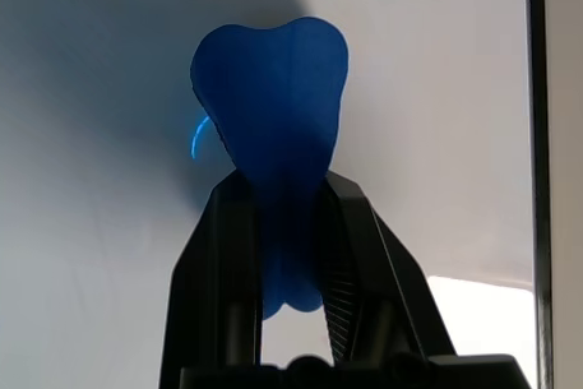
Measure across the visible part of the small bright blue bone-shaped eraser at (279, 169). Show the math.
Actual size ≈ 7.3 cm
Edge pixels: (266, 29), (293, 306)
Size in pixels = √((293 - 266)² + (306 - 29)²) = 278 px
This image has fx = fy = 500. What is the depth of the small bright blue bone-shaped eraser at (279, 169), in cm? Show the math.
Distance from the camera = focal length · actual size / size in pixels = 500 · 7.3 / 278 = 13.1 cm
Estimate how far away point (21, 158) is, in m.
0.160
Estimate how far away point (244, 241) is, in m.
0.097
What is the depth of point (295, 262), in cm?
13.1
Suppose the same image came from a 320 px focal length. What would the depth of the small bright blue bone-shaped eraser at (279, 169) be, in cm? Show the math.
Distance from the camera = focal length · actual size / size in pixels = 320 · 7.3 / 278 = 8.4 cm
